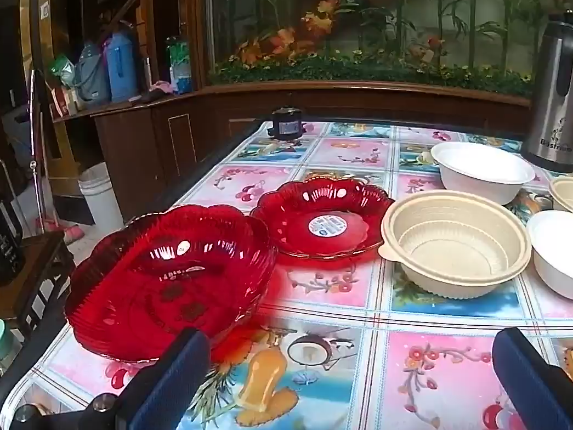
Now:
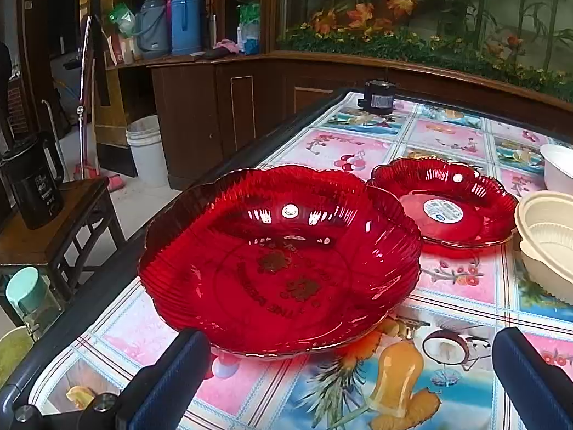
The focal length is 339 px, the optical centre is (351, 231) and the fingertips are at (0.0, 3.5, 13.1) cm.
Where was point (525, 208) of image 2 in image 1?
[395, 212]
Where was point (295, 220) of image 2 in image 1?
[186, 254]
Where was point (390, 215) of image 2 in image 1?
[264, 239]
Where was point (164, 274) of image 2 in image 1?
[89, 311]
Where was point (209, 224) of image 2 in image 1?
[125, 266]
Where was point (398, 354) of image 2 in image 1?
[266, 359]
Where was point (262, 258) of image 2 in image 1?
[163, 289]
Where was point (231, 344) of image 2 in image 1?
[134, 359]
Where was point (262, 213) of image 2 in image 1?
[163, 251]
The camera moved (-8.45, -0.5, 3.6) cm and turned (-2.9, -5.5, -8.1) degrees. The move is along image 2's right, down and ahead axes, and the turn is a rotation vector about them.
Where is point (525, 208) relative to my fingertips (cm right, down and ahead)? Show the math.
Same point in image 1: (395, 212)
Lens distortion: too large to triangulate
Depth by eye ≈ 29.0 cm
Right of the camera ≈ 16.5 cm
Down from the camera ≈ -2.2 cm
From the fingertips = (right, down, depth) − fingertips = (16.5, -2.2, 29.0) − (0.0, 3.5, 13.1) = (16.5, -5.7, 15.9) cm
Between the fingers? no
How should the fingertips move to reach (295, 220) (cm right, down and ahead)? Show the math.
Same point in image 1: (186, 254)
Lens distortion: too large to triangulate
Depth by eye ≈ 29.4 cm
Right of the camera = (x − centre x) × depth / focal length = (295 − 351) × 29.4 / 339 = -4.9 cm
Down from the camera = (y − centre y) × depth / focal length = (220 − 231) × 29.4 / 339 = -1.0 cm
From the fingertips = (right, down, depth) − fingertips = (-4.9, -1.0, 29.4) − (0.0, 3.5, 13.1) = (-4.9, -4.5, 16.3) cm
Between the fingers? no
